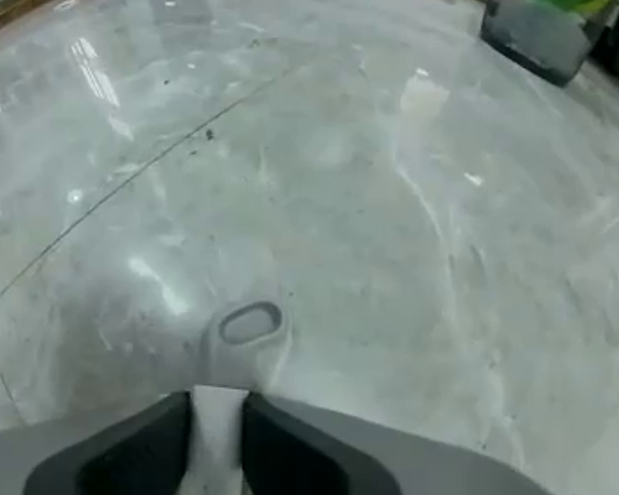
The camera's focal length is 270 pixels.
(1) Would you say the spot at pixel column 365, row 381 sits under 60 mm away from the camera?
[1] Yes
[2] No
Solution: [2]
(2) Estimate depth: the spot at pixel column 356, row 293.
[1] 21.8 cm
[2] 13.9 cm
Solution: [2]
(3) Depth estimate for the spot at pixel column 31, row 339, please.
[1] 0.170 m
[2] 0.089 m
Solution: [2]
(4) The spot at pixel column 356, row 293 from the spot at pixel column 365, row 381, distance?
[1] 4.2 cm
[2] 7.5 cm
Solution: [1]
